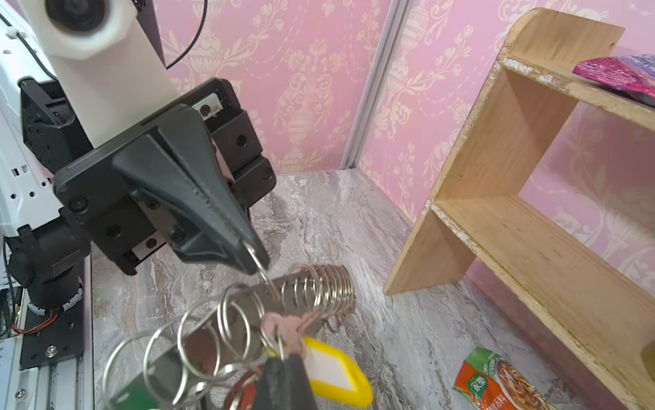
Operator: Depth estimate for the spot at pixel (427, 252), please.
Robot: 0.646 metres
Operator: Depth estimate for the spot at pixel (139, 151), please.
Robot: 0.139 metres
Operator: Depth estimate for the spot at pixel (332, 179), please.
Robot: 0.959 metres
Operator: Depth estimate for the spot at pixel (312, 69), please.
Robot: 0.843 metres
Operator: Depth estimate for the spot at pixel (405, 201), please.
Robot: 0.952 metres
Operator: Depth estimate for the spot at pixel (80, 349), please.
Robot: 0.425 metres
